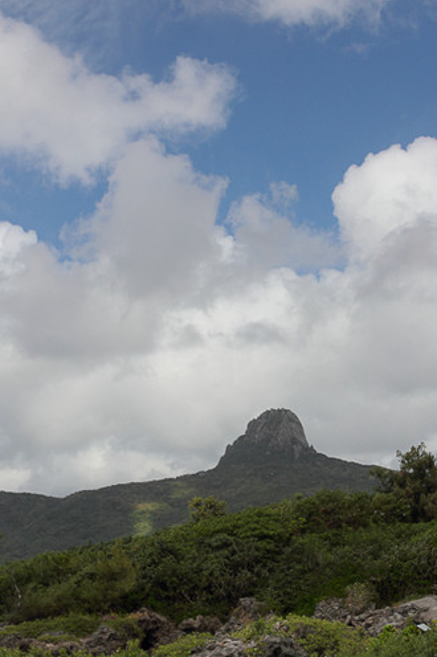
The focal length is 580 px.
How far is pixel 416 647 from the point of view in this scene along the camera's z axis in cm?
1017

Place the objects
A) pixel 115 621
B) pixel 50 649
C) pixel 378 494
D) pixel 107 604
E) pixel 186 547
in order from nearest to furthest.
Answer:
pixel 50 649, pixel 115 621, pixel 107 604, pixel 186 547, pixel 378 494

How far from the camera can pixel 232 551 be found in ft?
86.0

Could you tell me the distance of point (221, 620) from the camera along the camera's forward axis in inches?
908

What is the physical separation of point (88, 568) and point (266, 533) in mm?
8377

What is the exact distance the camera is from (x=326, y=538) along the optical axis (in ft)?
90.1

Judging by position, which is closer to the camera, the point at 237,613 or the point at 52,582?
the point at 237,613

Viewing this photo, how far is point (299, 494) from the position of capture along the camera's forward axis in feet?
122

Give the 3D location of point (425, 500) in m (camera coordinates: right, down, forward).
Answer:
(11.62, 9.71, 32.22)

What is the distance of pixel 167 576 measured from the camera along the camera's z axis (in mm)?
24648

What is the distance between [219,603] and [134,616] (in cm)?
462

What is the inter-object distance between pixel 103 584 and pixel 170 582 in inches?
109

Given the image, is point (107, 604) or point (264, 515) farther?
point (264, 515)

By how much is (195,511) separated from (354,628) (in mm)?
33306

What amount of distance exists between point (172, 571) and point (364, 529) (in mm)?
10322

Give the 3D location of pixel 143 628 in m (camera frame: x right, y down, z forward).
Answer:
(-2.57, 10.39, 19.91)

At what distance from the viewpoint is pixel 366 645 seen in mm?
11736

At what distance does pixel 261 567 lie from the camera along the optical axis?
25307mm

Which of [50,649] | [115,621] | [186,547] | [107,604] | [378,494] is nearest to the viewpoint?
[50,649]

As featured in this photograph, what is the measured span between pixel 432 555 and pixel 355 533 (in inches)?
211

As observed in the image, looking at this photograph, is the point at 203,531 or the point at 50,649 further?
the point at 203,531

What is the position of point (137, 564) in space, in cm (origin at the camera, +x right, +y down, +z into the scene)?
(-361, 1058, 2575)

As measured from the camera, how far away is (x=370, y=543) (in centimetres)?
2581
